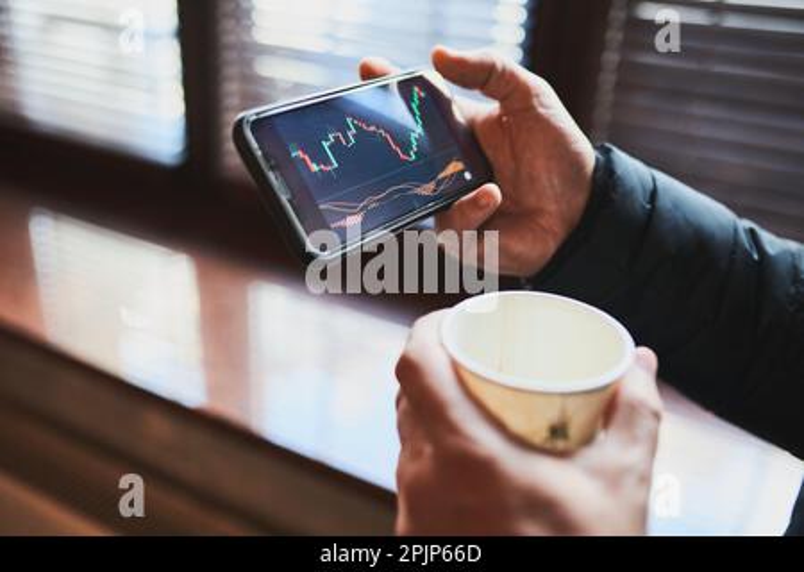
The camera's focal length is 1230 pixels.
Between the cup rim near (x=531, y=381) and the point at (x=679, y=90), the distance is 0.463m.
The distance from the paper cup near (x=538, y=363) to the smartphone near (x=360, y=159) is 0.208m.
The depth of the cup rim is 0.486m.
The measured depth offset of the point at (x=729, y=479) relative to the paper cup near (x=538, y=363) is 0.277m.
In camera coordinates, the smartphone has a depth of 0.698m.
